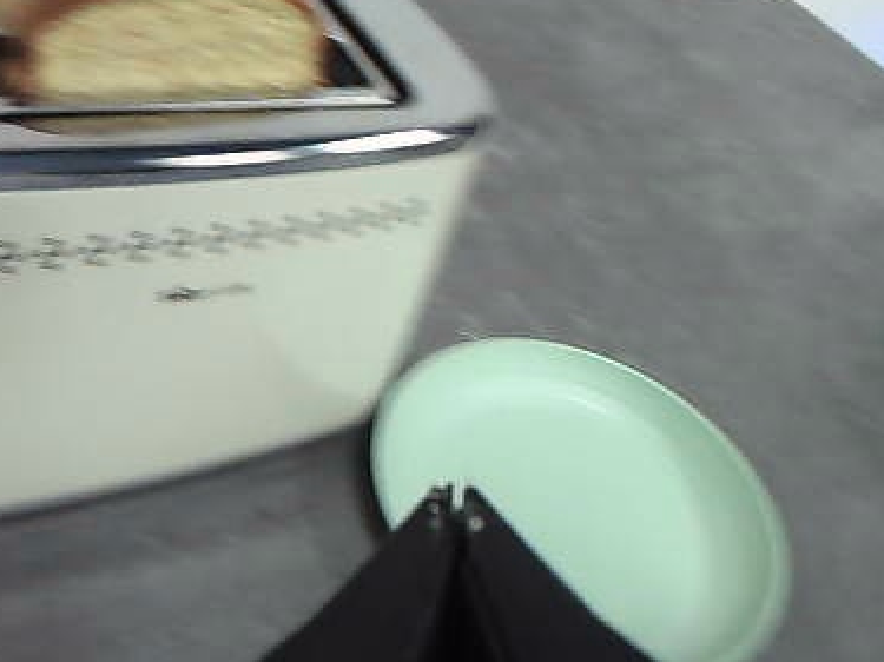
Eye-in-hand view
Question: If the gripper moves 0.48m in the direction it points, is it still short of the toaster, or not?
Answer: no

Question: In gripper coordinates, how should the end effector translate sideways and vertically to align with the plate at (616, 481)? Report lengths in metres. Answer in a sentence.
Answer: Move the gripper 0.08m to the right and 0.19m down.

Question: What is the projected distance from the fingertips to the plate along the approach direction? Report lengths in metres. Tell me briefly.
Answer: Roughly 0.35m ahead of the tips.

